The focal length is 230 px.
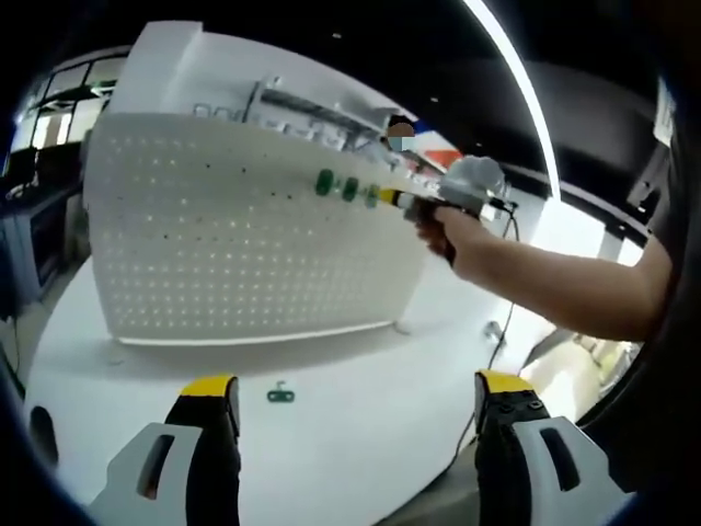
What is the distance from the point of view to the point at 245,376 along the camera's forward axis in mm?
330

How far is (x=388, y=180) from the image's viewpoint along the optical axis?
1.359 feet

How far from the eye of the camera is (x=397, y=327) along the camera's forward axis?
2.085ft

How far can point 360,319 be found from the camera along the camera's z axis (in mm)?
560

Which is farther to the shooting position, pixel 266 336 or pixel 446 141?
pixel 446 141

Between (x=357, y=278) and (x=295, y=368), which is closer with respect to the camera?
(x=295, y=368)

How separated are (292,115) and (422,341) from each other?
2.681 meters

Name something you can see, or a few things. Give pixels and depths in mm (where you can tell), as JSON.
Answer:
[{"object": "loose green hook", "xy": [280, 392], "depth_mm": 310}, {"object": "white pegboard mounting plate", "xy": [241, 240], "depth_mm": 319}, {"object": "white table", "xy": [362, 373], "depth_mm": 430}, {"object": "cable", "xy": [500, 344]}]

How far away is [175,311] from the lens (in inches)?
11.72

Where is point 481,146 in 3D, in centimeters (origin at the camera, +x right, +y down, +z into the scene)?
(238.8, -226.5, 343.7)

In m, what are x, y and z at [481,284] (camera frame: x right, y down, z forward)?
(0.136, 0.018, 0.221)

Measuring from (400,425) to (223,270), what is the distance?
38.7cm

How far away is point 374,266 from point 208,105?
267.9cm

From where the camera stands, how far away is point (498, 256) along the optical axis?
19.6 cm

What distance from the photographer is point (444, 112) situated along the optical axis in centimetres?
273.5

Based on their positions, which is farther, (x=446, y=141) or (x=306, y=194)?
(x=446, y=141)

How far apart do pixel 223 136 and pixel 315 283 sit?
0.299 meters

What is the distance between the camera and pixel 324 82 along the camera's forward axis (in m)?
2.230
